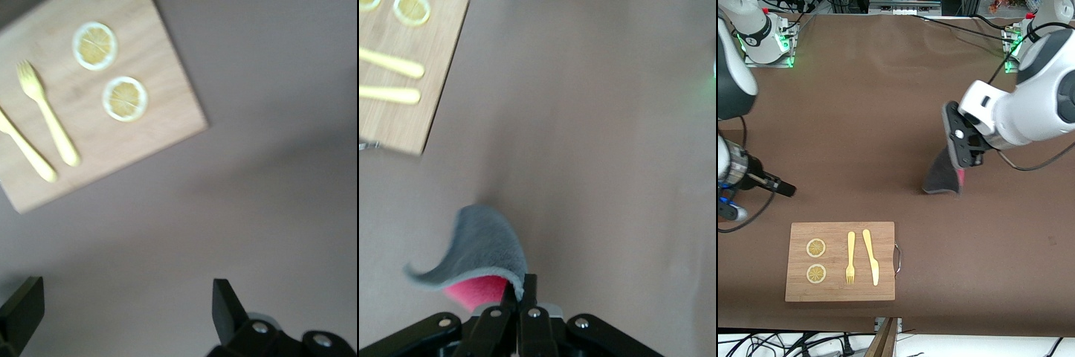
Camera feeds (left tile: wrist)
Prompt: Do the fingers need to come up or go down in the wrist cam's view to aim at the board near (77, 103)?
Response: up

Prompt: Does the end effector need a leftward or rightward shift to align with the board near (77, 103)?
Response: left

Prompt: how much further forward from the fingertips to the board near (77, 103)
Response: 26.1 cm

